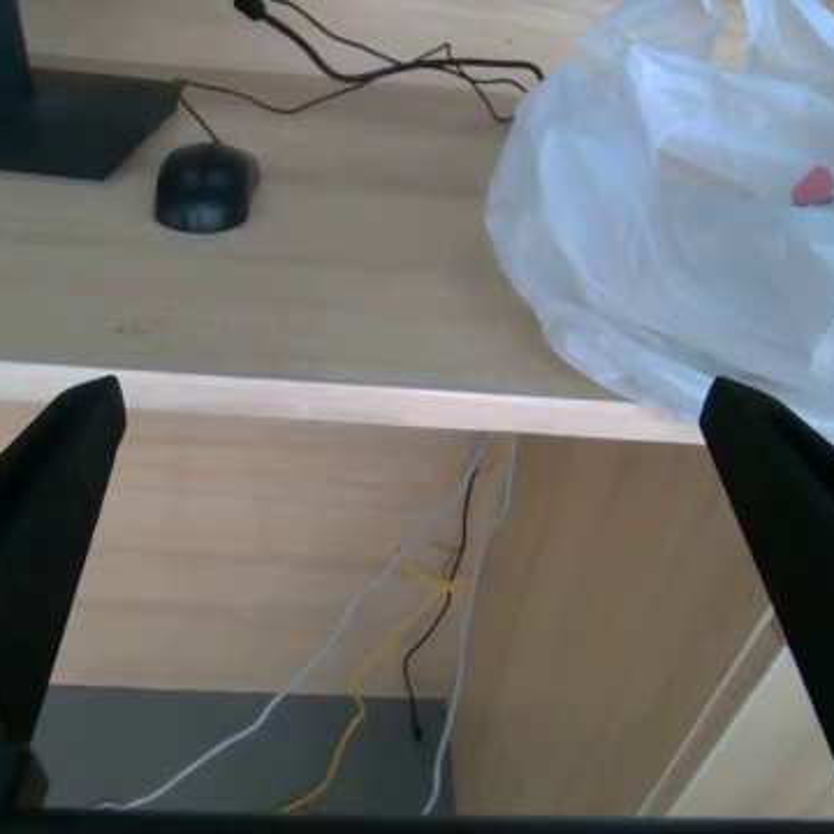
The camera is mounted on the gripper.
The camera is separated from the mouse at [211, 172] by 39.5 cm.
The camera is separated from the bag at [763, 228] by 25.0 cm.
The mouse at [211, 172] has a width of 5.2 cm.
